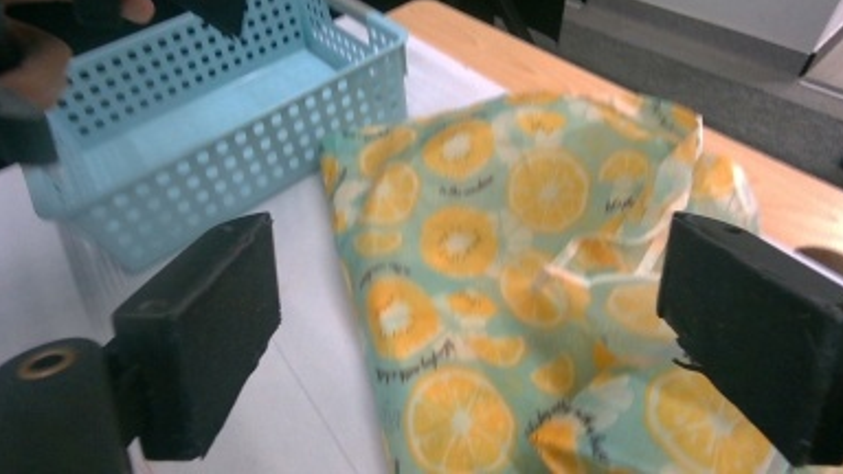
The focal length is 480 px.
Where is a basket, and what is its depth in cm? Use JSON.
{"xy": [192, 117], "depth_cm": 48.7}
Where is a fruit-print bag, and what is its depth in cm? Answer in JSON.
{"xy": [508, 198], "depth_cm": 30.0}
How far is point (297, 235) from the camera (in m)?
0.372
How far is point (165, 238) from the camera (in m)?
0.359
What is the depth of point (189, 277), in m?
0.069
